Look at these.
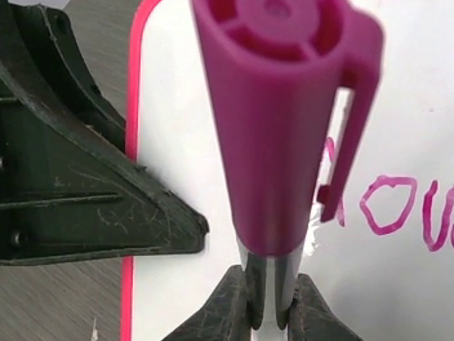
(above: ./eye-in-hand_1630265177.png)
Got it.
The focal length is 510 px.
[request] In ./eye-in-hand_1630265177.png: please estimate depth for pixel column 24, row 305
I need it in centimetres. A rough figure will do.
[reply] 41 cm.
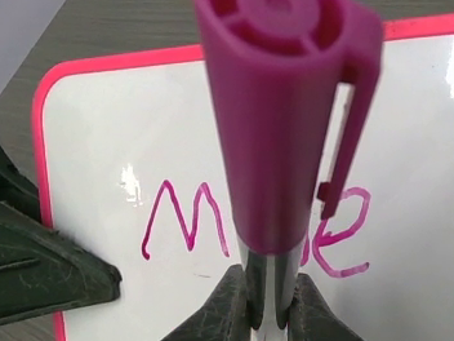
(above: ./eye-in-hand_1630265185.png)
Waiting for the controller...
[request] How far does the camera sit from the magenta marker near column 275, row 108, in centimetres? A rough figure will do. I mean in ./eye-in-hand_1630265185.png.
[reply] 5 cm.
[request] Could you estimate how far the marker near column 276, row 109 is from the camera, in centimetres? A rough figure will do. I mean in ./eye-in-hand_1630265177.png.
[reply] 4 cm.
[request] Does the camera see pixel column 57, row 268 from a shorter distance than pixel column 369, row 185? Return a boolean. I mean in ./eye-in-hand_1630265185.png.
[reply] False
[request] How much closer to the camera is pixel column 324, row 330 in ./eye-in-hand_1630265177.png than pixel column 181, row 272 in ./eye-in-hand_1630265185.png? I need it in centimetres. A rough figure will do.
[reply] 11 cm.
